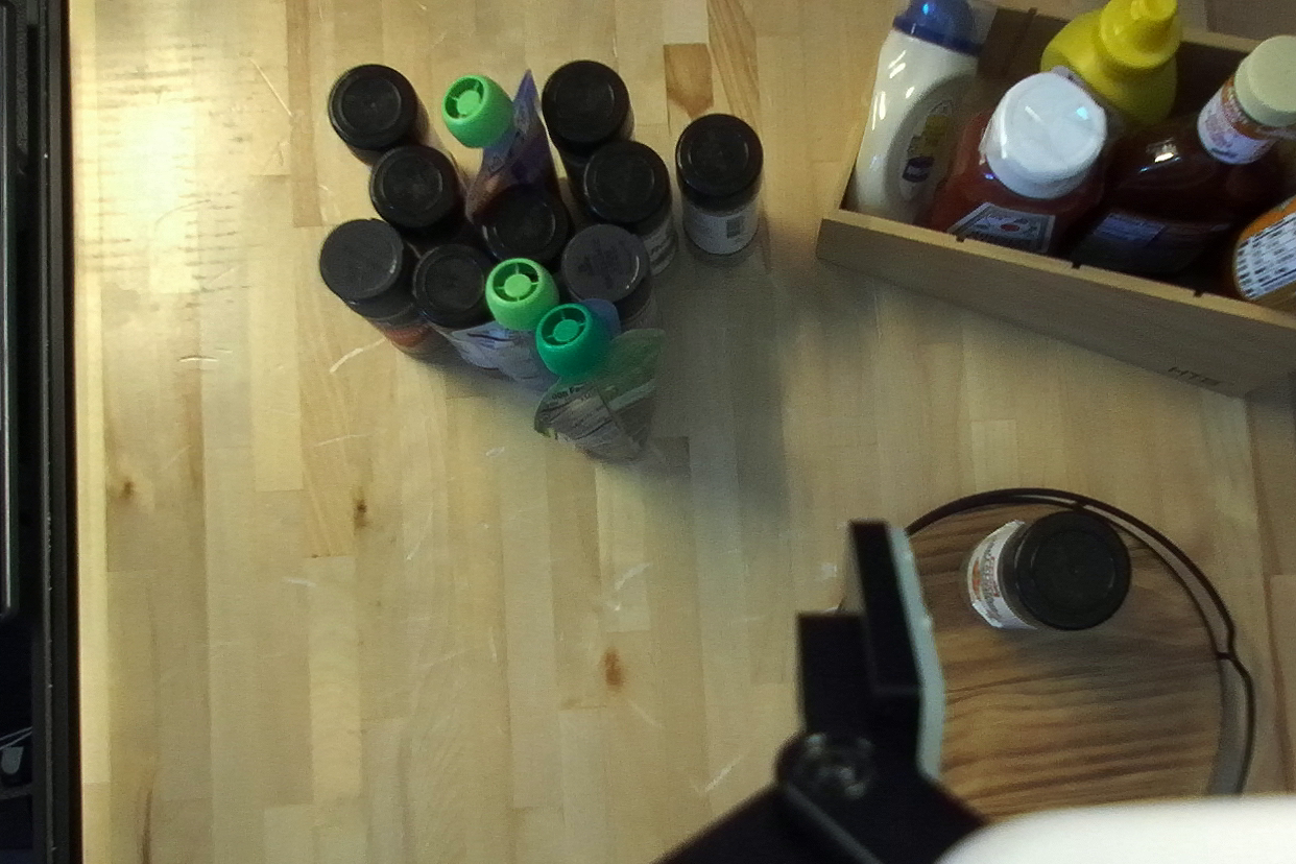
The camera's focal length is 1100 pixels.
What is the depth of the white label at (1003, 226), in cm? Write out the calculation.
True size ≈ 4.8 cm
Opposite edges: (961, 218), (1050, 235)
Size in the image = √((1050 - 961)² + (235 - 218)²) = 91 px
Depth = focal length × true size / size in the image = 1100 × 4.8 / 91 = 58.0 cm
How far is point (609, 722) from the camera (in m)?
0.635
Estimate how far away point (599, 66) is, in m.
0.556
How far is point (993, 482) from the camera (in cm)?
65.4
